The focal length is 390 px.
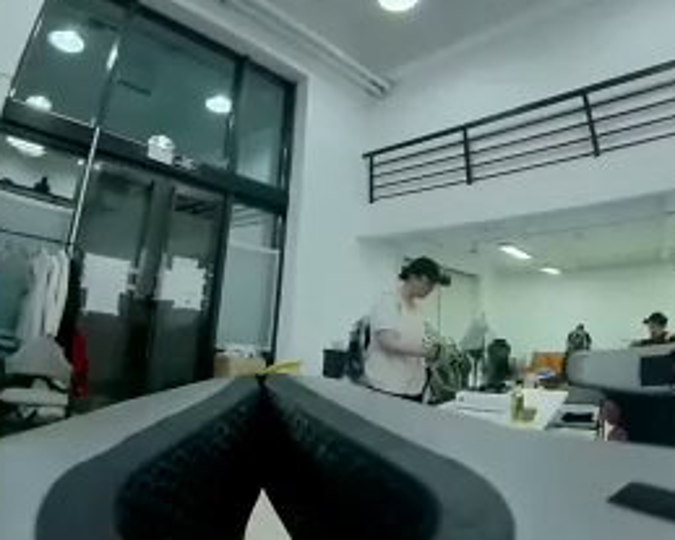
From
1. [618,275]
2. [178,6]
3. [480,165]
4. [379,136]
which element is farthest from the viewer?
[618,275]

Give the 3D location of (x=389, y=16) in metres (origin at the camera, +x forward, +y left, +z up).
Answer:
(5.260, -0.931, 3.759)

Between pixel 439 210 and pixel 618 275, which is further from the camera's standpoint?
pixel 618 275

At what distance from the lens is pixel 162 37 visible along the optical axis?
12.836 ft

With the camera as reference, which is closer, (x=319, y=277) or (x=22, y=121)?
(x=22, y=121)

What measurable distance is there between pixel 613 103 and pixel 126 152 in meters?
5.431

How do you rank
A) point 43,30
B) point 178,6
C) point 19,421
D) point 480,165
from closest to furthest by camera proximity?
point 19,421
point 43,30
point 178,6
point 480,165

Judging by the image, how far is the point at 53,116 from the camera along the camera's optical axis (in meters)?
2.925

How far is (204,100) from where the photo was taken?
14.501 ft

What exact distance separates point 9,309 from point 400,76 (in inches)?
246.39

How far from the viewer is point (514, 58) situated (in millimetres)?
4826

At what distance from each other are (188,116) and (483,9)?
4505mm

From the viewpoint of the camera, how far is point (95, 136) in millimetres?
3252

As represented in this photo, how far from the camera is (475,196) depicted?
16.488 ft

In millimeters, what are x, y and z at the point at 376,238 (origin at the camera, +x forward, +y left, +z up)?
(6033, -594, 462)

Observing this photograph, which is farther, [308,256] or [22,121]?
[308,256]

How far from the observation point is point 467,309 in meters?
8.239

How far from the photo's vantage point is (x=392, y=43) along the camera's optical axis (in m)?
5.796

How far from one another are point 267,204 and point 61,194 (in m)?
2.561

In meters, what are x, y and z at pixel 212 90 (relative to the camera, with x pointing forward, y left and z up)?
(4.494, 1.560, 2.286)

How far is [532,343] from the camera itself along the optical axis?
7745mm

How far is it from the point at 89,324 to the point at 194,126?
2582mm

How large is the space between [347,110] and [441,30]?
1.965 metres
